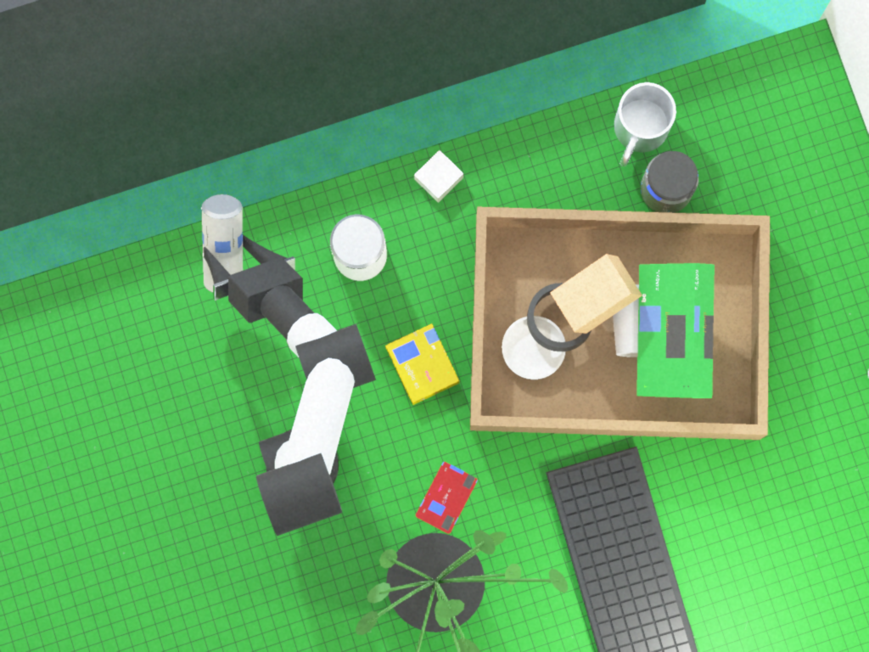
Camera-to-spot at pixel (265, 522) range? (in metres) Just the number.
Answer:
2.97
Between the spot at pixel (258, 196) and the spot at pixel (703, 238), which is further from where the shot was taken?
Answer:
spot at pixel (258, 196)
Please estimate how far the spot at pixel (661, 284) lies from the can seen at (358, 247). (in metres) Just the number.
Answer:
0.41
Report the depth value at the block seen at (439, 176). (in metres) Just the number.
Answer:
3.01
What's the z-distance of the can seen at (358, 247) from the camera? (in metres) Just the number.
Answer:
2.91
